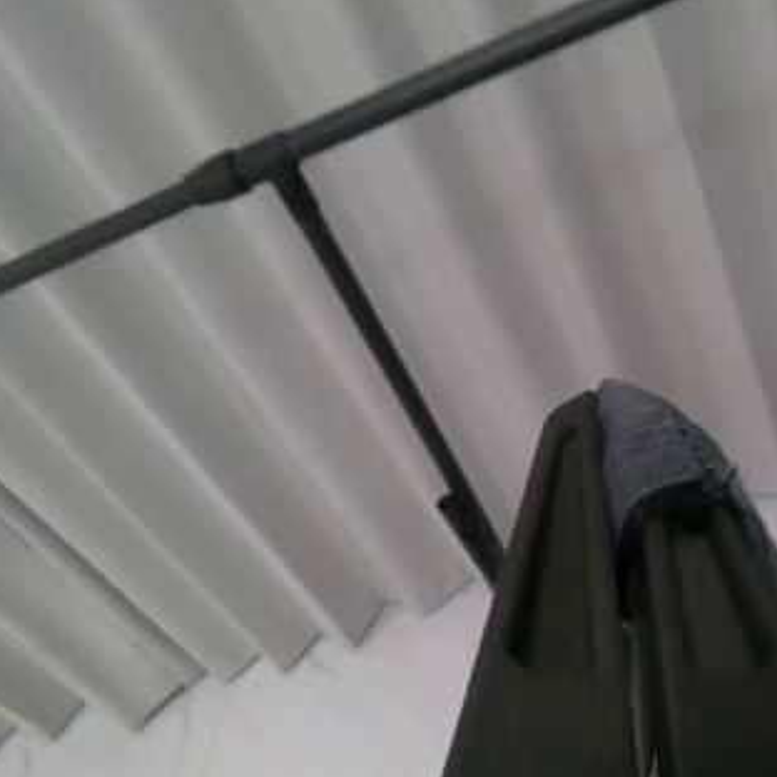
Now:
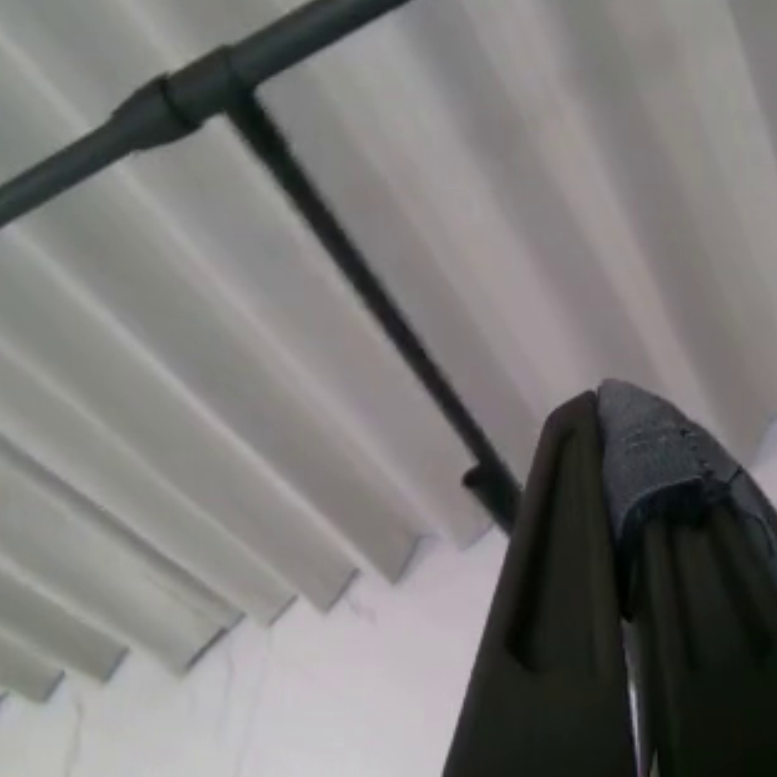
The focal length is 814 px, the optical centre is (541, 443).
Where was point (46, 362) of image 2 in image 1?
[50, 407]
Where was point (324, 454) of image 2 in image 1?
[301, 513]
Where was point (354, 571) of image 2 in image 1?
[318, 634]
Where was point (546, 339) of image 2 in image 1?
[515, 413]
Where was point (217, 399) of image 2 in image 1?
[206, 453]
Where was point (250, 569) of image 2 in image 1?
[217, 624]
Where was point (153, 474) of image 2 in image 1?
[136, 522]
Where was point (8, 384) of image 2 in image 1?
[10, 427]
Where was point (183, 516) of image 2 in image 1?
[158, 567]
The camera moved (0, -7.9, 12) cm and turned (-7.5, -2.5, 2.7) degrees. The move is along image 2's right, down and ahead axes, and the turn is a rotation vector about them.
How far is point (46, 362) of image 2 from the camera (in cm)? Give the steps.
Match in image 1: (50, 407)
Lens distortion: too large to triangulate
Depth ≈ 134.0 cm
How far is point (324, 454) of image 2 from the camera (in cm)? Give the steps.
Match in image 1: (301, 513)
Lens distortion: small
Without the rotation = (301, 513) rotated by (7.5, 2.5, -2.7) degrees = (341, 416)
Disparity in y = 416 − 454 = -38 px
Pixels from centre = 416 − 443 = -27 px
Depth = (focal length × move down − pixels from centre × move ahead) / disparity = (814 × (-7.9) − (-27) × 12) / (-38) = (-6430.6 − (-324)) / (-38) = -6106.6 / (-38) = 160.7 cm
